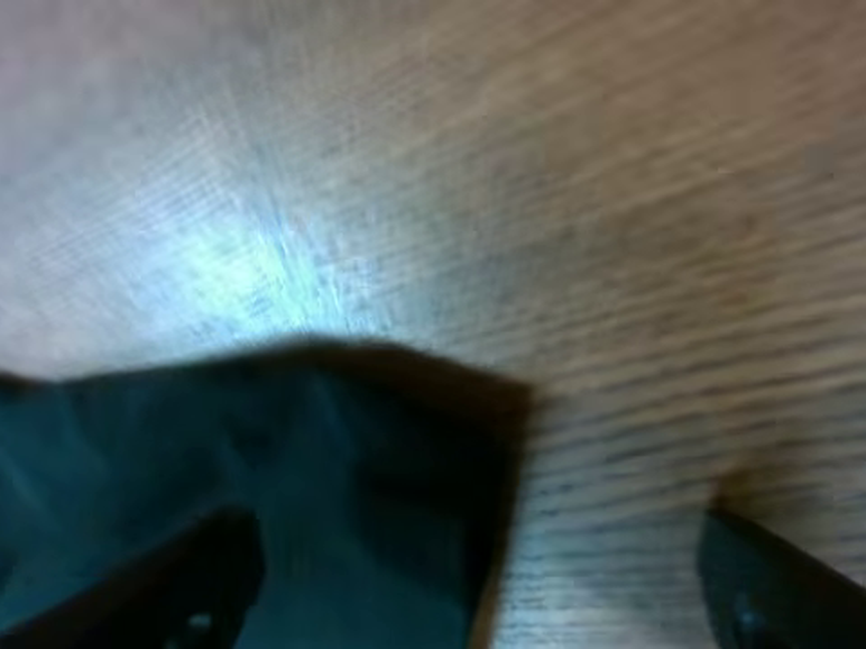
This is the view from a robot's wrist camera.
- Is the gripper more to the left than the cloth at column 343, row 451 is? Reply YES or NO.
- NO.
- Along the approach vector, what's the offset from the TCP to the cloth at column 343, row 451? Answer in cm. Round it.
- Approx. 3 cm.
